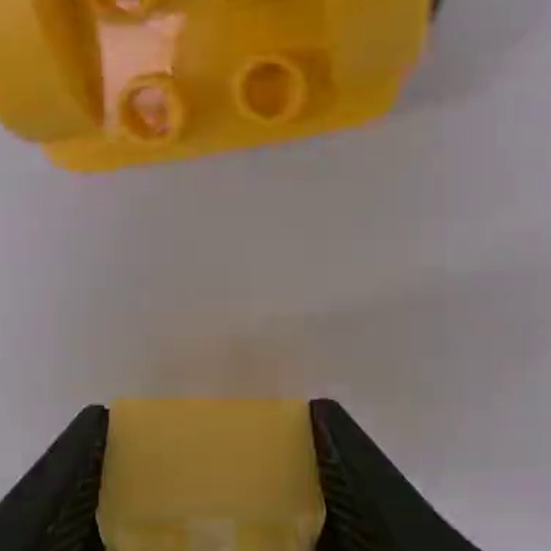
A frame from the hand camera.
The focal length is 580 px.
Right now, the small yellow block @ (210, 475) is 1.5 cm from the gripper tips.
